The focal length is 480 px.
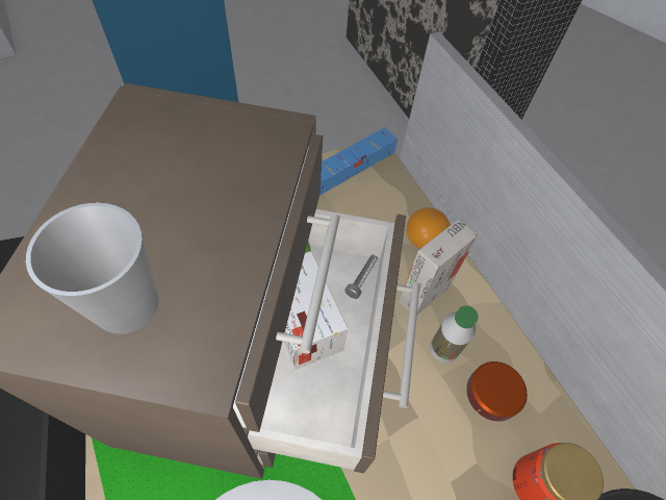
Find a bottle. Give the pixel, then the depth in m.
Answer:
(454, 334), 0.702 m

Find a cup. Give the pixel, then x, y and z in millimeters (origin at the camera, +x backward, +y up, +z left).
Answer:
(94, 259), at (-390, -8, 193)

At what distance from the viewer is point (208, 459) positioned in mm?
607

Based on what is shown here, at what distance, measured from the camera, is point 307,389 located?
24.31 inches

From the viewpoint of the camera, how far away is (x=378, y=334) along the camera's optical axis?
57.2 cm

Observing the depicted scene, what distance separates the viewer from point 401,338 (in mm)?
802

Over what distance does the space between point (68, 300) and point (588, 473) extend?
621mm

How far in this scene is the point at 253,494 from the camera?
65.5 centimetres

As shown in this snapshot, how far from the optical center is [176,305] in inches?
16.34

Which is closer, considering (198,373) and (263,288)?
(198,373)

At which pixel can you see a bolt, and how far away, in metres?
(356,286), 0.674 metres

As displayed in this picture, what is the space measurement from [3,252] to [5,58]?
85.35 inches

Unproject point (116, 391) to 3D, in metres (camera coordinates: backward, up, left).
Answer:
(-0.374, -0.109, 0.168)

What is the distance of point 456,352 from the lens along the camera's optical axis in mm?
744

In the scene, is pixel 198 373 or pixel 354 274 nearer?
pixel 198 373

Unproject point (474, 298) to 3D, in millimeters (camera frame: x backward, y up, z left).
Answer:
(-849, -85, -248)

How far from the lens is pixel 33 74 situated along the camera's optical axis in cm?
231.0

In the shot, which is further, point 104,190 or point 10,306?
point 104,190

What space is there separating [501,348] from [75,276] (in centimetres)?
65.6

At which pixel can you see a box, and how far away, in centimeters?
(438, 264), 68.2 centimeters

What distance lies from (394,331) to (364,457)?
0.338 m
